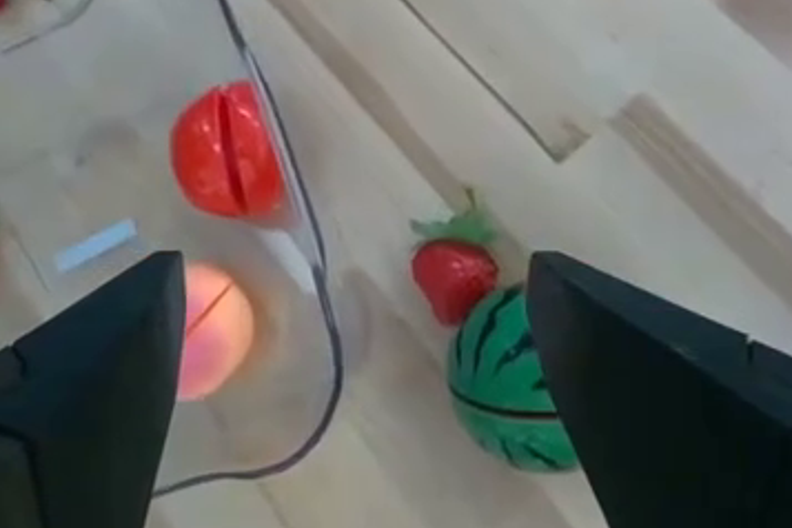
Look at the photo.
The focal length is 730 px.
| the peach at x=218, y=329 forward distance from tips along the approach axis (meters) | 0.140 |
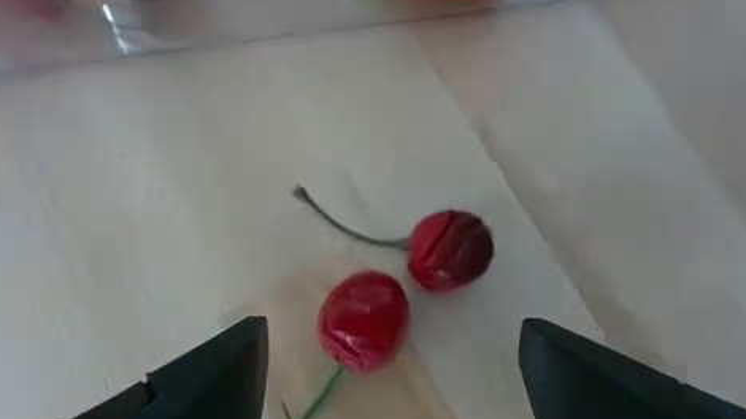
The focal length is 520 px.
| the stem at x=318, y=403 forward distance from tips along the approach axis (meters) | 0.017 |
